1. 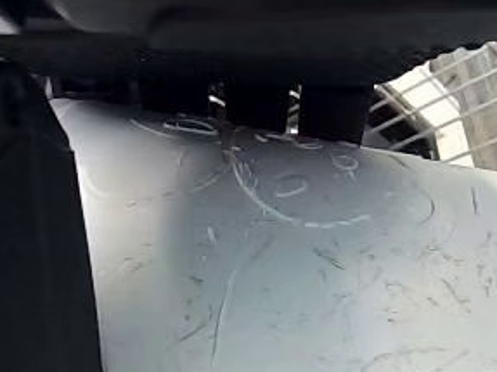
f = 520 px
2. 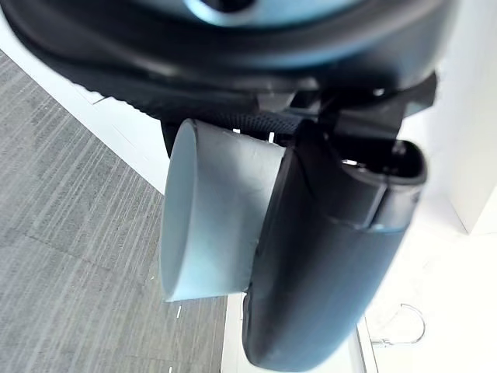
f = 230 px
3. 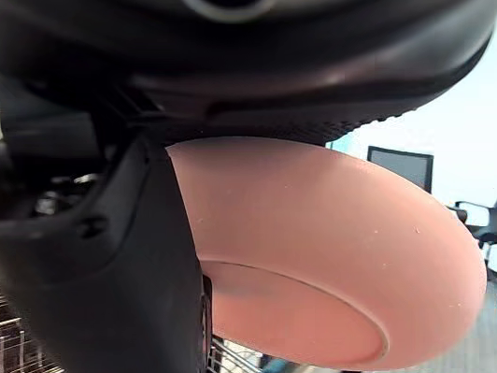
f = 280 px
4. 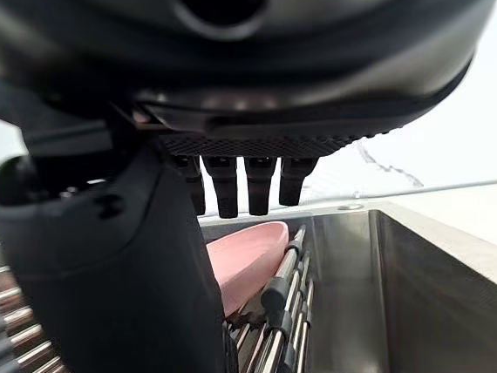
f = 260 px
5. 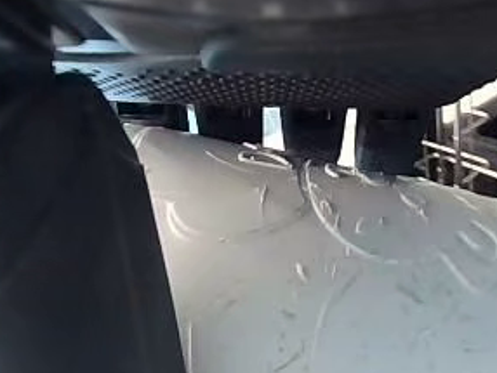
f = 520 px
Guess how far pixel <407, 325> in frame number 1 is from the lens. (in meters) Close to 0.092 m.
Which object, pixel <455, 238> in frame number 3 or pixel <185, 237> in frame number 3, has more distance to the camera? It's pixel <455, 238> in frame number 3.
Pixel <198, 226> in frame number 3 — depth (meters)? Maybe 0.090 m.
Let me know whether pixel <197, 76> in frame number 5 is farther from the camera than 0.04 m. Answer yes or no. Yes
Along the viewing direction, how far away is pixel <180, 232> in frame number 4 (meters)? 0.065 m from the camera.
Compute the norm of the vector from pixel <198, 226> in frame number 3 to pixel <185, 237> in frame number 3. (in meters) ~0.017 m
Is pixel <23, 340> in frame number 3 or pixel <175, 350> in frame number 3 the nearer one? Pixel <175, 350> in frame number 3, by the look of it.
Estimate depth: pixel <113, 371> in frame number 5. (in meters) The camera is 0.066 m from pixel <113, 371> in frame number 5.
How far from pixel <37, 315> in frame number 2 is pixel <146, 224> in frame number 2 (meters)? It's about 0.445 m.
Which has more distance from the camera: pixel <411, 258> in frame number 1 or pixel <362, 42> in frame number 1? Pixel <411, 258> in frame number 1 sits farther back.
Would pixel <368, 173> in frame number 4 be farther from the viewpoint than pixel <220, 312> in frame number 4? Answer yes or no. Yes
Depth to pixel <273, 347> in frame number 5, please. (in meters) About 0.086 m.
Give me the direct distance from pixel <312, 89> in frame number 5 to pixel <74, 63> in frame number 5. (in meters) 0.032 m or so.
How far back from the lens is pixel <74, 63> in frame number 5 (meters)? Approximately 0.069 m.
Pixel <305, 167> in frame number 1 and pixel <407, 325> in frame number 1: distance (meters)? That's roughly 0.033 m.
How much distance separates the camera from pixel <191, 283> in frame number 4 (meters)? Roughly 0.066 m.
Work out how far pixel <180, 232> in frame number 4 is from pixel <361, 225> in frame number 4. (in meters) 0.279 m or so.
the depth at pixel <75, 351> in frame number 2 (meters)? Around 0.658 m.
